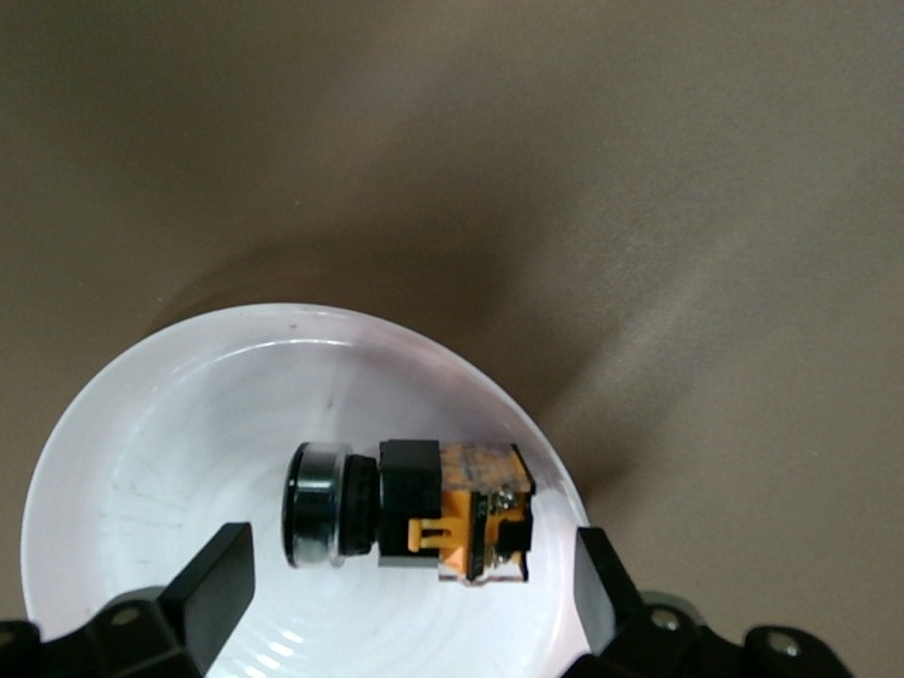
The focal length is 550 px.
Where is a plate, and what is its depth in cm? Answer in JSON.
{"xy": [174, 448], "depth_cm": 18.3}
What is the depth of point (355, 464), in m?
0.155
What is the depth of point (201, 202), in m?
0.174
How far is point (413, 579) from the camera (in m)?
0.184
